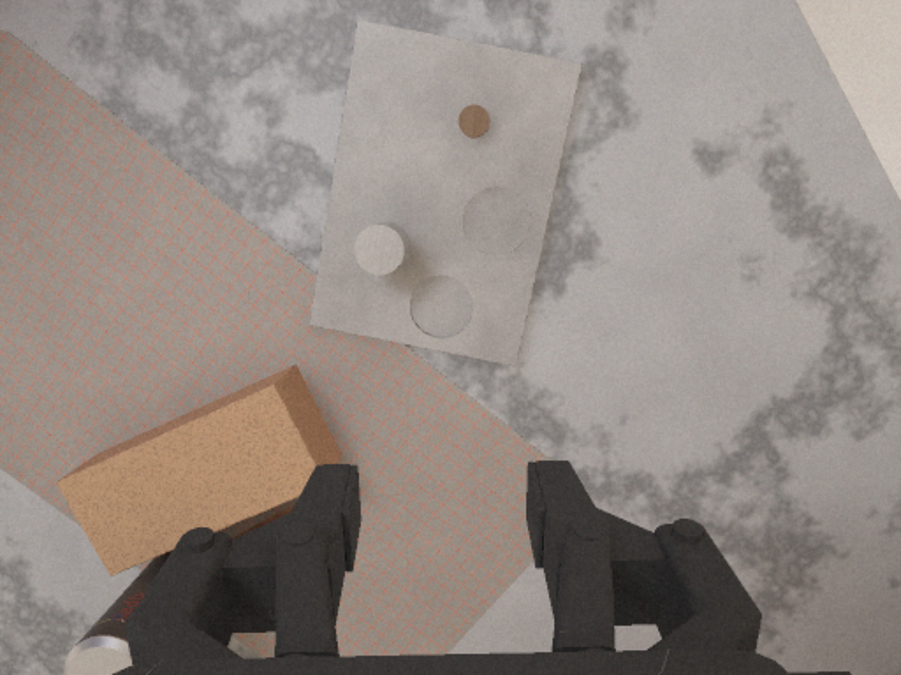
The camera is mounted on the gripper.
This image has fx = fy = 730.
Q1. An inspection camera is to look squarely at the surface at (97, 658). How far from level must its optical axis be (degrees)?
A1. 90

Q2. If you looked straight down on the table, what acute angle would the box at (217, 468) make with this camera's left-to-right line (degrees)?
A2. 25

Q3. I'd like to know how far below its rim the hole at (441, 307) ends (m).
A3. 0.006

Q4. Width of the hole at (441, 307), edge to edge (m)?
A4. 0.043

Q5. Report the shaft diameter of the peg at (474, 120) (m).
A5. 0.020

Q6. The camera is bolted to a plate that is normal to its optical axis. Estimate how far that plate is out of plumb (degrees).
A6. 78

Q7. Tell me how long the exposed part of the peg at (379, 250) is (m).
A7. 0.039

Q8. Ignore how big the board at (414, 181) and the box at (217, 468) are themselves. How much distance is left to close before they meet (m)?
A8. 0.032

